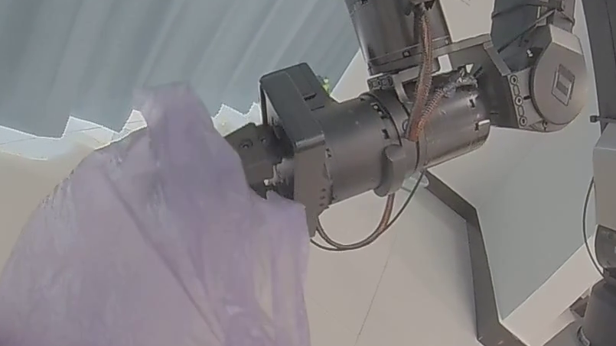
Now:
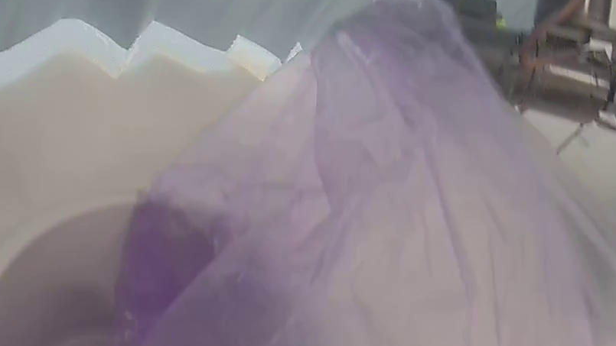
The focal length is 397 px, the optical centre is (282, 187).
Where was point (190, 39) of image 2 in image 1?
[21, 132]
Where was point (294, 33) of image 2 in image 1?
[126, 100]
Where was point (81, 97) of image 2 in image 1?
out of view
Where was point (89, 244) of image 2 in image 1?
out of view
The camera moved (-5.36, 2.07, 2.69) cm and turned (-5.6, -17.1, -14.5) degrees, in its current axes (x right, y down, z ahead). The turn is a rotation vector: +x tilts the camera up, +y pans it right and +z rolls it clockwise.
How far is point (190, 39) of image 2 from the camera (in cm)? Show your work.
In image 1: (21, 132)
Lens distortion: too large to triangulate
Estimated depth ~ 79.6 cm
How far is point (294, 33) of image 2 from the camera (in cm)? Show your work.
In image 1: (126, 100)
Lens distortion: too large to triangulate
Estimated depth ~ 90.4 cm
